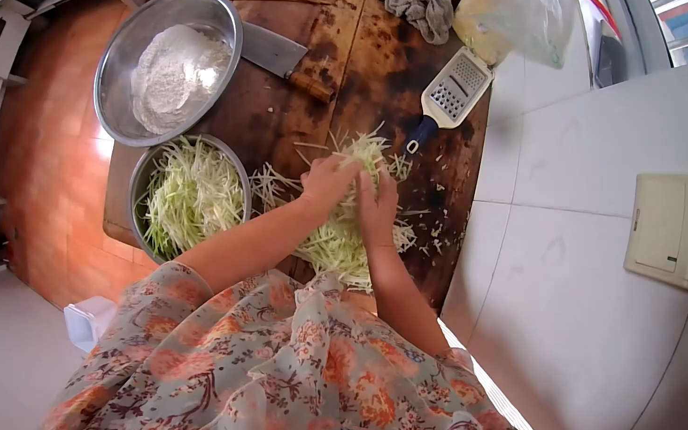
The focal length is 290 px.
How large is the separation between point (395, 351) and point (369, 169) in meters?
0.277

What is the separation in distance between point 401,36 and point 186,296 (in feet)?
1.849

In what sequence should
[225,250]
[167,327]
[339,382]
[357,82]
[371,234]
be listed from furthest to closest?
[357,82] > [371,234] > [225,250] > [167,327] > [339,382]

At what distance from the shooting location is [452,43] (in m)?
0.487

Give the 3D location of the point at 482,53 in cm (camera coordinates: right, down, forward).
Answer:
(28.6, -32.8, 47.1)

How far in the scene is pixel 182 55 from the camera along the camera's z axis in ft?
1.361

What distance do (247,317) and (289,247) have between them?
0.482ft

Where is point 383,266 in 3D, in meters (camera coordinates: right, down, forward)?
(0.054, 0.070, 0.387)

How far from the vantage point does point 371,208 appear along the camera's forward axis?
40.5 cm

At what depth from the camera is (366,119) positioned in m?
0.497

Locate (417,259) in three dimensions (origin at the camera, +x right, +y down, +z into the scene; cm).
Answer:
(14.0, 8.4, 53.0)

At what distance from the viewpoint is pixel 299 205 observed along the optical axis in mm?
357

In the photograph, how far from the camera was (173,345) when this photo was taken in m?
0.161

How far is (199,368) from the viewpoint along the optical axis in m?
0.142

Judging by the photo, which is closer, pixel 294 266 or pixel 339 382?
pixel 339 382

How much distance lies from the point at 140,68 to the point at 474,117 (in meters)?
0.691

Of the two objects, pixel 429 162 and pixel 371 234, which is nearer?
pixel 371 234

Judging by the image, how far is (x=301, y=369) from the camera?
0.154 meters

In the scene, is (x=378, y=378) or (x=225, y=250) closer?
(x=378, y=378)

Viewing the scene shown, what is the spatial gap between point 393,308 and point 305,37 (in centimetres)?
49.5

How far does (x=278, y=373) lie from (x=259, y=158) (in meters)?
0.398

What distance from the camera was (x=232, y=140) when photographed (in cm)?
47.6

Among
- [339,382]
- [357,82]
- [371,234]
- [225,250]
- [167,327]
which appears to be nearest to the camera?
[339,382]
